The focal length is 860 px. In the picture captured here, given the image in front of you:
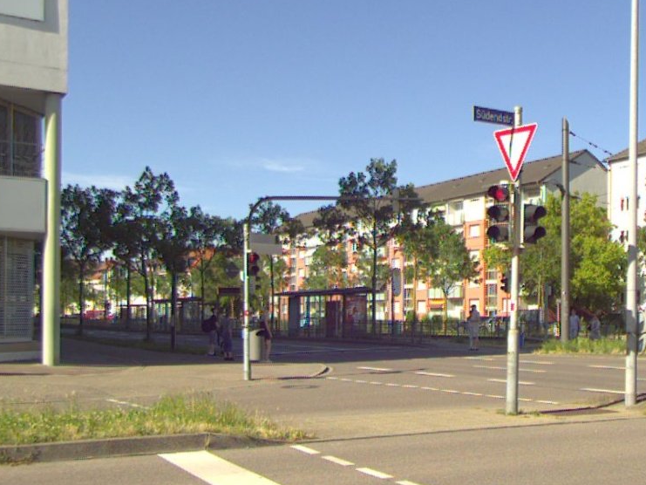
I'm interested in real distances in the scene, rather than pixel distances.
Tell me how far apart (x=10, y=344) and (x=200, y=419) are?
16416 mm

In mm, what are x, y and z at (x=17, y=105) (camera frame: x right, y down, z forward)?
(-8397, -3562, 24831)

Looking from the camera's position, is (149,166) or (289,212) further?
(289,212)

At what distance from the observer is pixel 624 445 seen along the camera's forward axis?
8642 millimetres

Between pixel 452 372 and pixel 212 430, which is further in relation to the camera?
pixel 452 372

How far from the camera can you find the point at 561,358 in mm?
24628

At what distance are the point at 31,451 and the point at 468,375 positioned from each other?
11967mm

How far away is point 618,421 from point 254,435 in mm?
4733

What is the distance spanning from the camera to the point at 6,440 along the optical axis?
26.0ft

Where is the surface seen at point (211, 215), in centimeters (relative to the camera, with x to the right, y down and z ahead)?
(-833, -192, 6604)

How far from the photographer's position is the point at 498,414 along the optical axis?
36.1ft

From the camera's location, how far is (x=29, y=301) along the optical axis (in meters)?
25.2

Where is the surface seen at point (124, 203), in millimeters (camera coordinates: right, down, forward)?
(-8246, -1487, 36937)

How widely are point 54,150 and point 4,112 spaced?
7.70 ft

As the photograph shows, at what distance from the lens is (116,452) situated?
8.32m

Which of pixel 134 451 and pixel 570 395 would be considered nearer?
pixel 134 451

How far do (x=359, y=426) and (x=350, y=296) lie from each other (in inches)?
1431

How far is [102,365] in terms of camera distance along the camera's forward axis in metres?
21.7

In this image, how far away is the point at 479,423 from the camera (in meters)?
10.3

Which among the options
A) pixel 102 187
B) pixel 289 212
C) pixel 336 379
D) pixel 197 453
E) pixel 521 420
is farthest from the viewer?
pixel 289 212

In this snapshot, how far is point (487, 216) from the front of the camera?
12001mm

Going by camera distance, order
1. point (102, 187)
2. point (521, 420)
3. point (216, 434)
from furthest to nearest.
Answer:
point (102, 187) > point (521, 420) > point (216, 434)

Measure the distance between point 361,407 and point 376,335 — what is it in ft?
97.1
